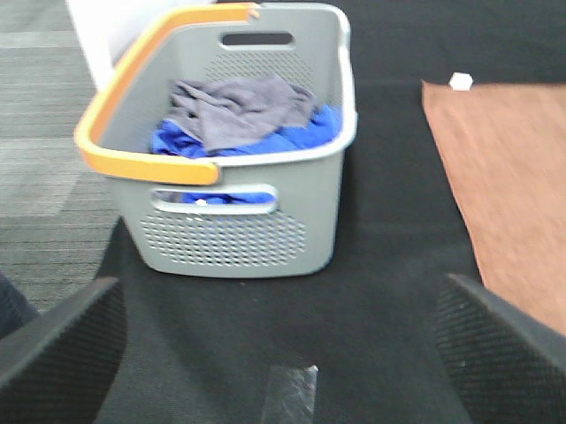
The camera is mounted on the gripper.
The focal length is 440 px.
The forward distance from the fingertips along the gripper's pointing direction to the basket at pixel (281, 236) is 0.303 m.
